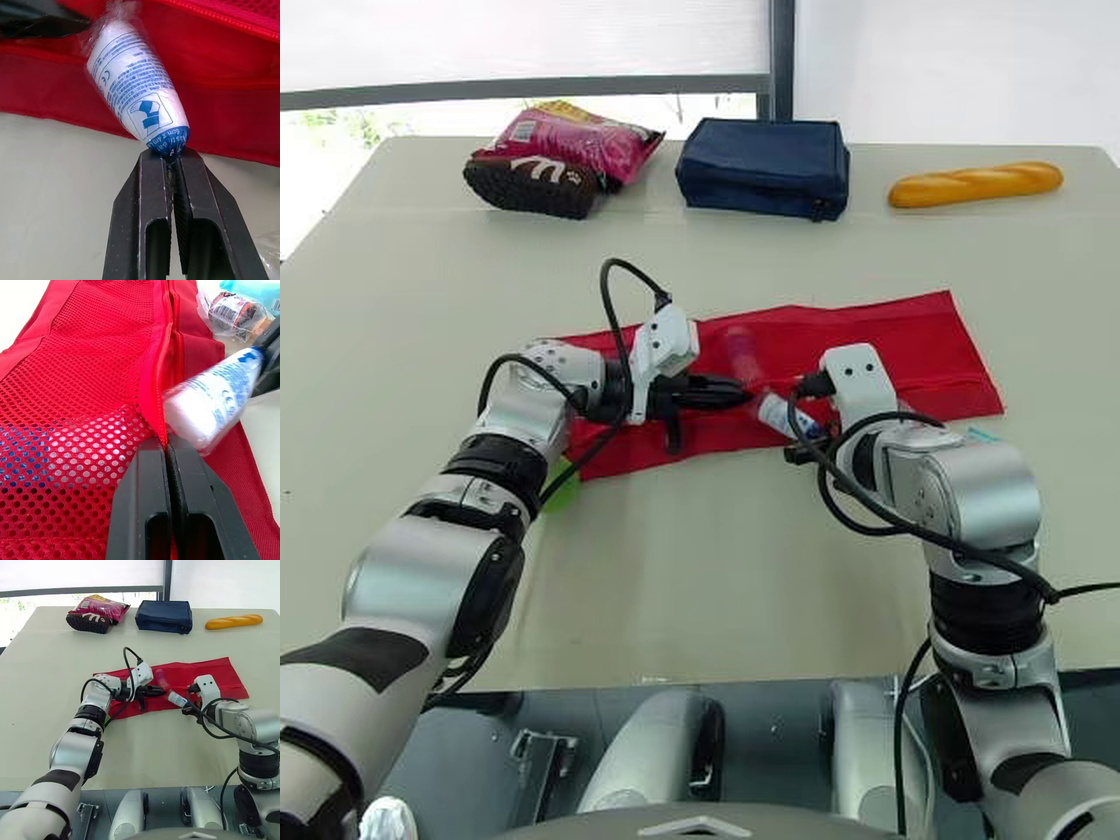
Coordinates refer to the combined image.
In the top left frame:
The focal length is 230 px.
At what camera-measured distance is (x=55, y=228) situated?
0.129 meters

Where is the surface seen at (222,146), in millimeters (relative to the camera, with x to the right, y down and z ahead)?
(40, 3, 112)

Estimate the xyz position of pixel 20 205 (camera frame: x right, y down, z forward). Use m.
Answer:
(-0.071, 0.039, 0.136)

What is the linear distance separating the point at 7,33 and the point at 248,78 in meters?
0.123

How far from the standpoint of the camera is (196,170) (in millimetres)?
74

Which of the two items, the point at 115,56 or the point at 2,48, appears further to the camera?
the point at 2,48

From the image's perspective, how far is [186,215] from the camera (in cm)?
6.2

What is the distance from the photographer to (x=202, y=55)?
0.111 metres

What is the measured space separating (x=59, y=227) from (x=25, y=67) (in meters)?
0.099

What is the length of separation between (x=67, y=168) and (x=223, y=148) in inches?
3.44

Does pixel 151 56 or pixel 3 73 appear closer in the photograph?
pixel 151 56

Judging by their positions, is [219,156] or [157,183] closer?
[157,183]

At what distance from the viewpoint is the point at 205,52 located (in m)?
0.110

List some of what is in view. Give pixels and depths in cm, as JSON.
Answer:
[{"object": "bandage roll", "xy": [135, 86], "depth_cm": 9.1}]

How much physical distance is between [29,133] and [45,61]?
1.80 inches

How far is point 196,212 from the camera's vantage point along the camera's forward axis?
61mm

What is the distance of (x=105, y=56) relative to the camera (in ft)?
0.329

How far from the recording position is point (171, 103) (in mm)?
89
